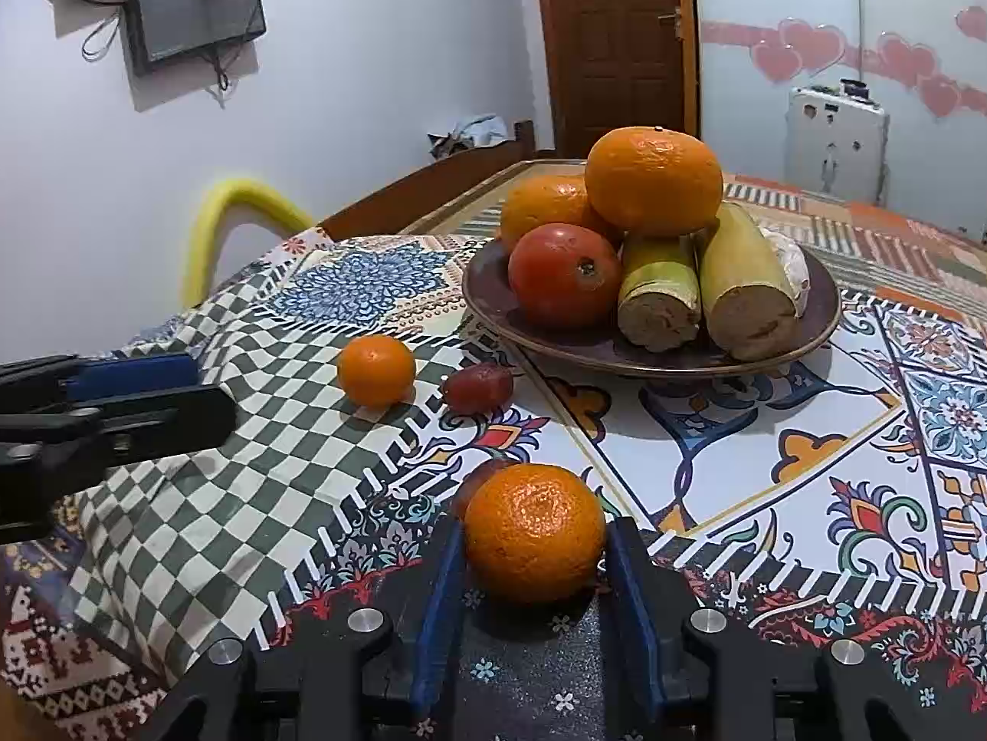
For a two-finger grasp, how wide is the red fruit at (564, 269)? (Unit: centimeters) About 5 cm.
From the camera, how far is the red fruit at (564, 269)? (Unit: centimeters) About 18 cm.
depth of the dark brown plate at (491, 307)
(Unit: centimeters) About 22 cm.
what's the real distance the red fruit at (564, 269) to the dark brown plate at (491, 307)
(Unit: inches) About 2 in.
